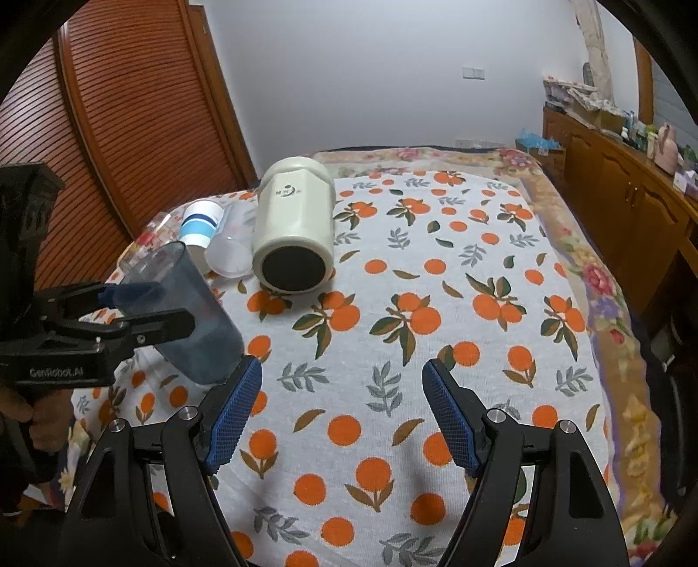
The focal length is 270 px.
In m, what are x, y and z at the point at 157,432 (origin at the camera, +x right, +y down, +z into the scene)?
(-0.061, 0.047, 0.064)

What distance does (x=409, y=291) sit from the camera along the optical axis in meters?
0.225

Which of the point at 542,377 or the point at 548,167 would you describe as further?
the point at 548,167

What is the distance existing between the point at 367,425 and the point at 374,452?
19mm

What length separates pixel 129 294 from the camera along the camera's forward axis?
0.437 feet

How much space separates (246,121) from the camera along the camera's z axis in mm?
1963

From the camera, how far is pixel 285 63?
1522mm

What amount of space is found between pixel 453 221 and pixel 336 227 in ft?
0.452

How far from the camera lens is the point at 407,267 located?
24.6cm

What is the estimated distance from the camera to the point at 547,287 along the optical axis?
195 mm

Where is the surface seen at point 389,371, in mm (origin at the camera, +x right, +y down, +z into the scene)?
(33, 57, 178)

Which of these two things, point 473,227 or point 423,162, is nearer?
point 473,227

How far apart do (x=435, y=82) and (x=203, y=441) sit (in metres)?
2.214

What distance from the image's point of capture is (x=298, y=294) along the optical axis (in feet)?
0.810

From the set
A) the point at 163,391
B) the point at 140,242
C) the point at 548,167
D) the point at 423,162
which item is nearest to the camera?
the point at 163,391

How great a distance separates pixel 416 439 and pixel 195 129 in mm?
1353

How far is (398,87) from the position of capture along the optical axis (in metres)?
1.549

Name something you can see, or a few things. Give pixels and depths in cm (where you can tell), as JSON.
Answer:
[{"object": "blue cup", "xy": [207, 342], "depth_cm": 16.7}, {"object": "clear printed glass", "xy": [151, 233]}]
